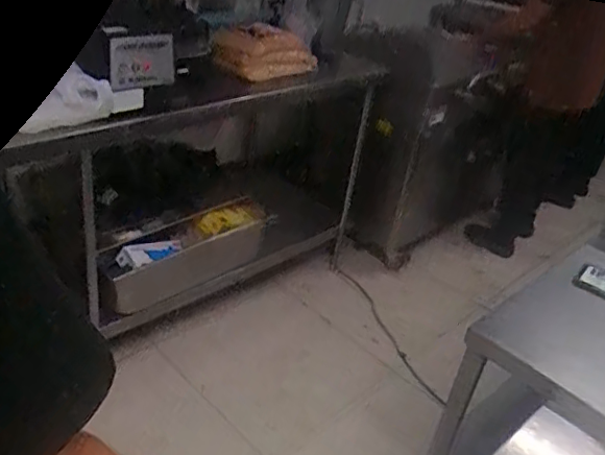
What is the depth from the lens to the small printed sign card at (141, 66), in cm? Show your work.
Edge pixels: (109, 62), (174, 62)
True span parallel to the image plane ≈ 15.2 cm
Span in the image = 174 - 109 = 65 px
Focal length ≈ 600 px
Depth = focal length * true span / span in the image = 600 * 15.2 / 65 = 140.3 cm
